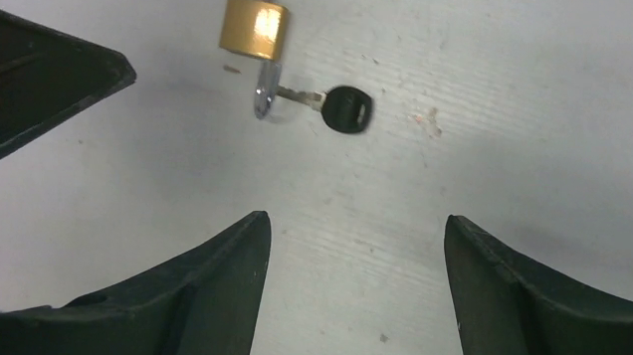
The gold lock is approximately 38 mm in width.
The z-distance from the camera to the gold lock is 245 mm.
